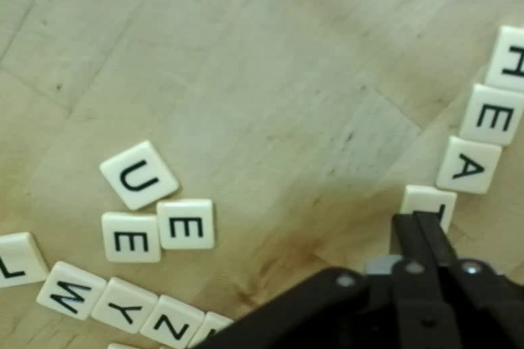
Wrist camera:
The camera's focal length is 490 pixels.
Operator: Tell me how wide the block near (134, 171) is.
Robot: approx. 0.8 inches
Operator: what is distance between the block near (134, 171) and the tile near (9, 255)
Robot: approx. 2.2 inches
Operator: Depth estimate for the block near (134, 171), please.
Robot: approx. 6.4 inches
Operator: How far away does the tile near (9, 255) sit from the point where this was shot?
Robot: approx. 6.7 inches
